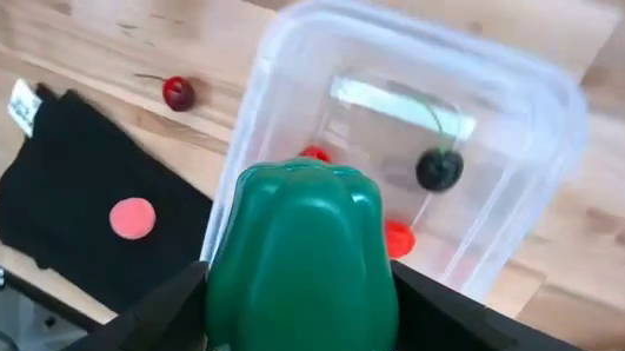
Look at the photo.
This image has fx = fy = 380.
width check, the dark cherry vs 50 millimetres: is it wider no
